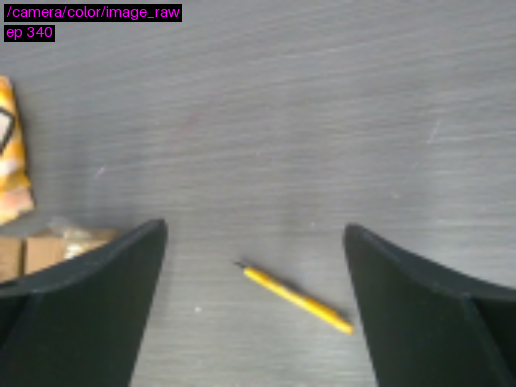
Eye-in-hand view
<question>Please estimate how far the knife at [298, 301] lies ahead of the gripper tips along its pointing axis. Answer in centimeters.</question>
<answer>Around 5.1 cm</answer>
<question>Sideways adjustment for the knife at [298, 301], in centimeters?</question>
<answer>Right: 4.6 cm</answer>
